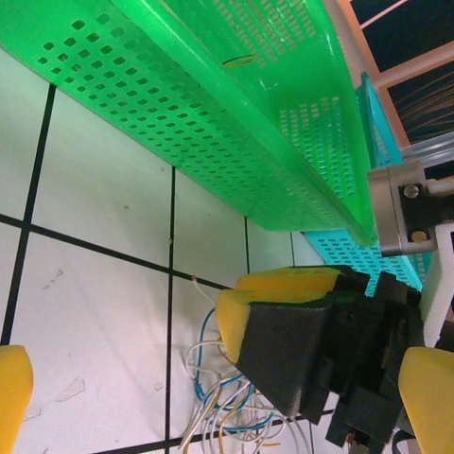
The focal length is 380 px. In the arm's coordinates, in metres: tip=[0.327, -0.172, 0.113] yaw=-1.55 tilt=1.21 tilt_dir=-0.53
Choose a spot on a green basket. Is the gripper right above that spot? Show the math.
Green basket: at (233, 89)
Where the gripper would land: (1, 382)
Offset right in the image ≈ 0.017 m
Offset up in the image ≈ 0.112 m
Image right, in the arm's axes = (cos(yaw), sin(yaw)) = (cos(-1.55), sin(-1.55)) = (0.021, -1.000)
Image up, in the arm's axes = (-sin(yaw), cos(yaw)) = (1.000, 0.021)
Move = offset right * image right + offset up * image up = 0.017 * (0.021, -1.000) + 0.112 * (1.000, 0.021) = (0.112, -0.015) m
Target = tip + move = (0.327, -0.172) + (0.112, -0.015) = (0.439, -0.187) m
Distance to move = sqrt(0.112^2 + (-0.015)^2) = 0.113 m
Lined up (within 0.02 m)? 0.113 >= 0.02, so no
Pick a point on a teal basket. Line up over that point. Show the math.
Teal basket: at (336, 246)
Where the gripper would land: (1, 382)
Offset right in the image ≈ 0.337 m
Offset up in the image ≈ 0.170 m
Image right, in the arm's axes = (cos(yaw), sin(yaw)) = (cos(-1.55), sin(-1.55)) = (0.021, -1.000)
Image up, in the arm's axes = (-sin(yaw), cos(yaw)) = (1.000, 0.021)
Move = offset right * image right + offset up * image up = 0.337 * (0.021, -1.000) + 0.170 * (1.000, 0.021) = (0.177, -0.333) m
Target = tip + move = (0.327, -0.172) + (0.177, -0.333) = (0.504, -0.505) m
Distance to move = sqrt(0.177^2 + (-0.333)^2) = 0.377 m
Lined up before the move (within 0.02 m)? 0.377 >= 0.02, so no
